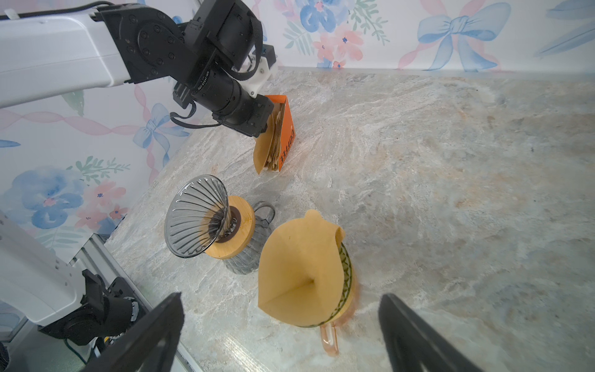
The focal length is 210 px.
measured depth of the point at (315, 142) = 50.6 centimeters
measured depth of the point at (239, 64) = 28.5 centimeters
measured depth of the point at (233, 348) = 35.0 centimeters
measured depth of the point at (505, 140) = 36.4 centimeters
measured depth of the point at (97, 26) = 19.0 centimeters
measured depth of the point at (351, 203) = 40.2 centimeters
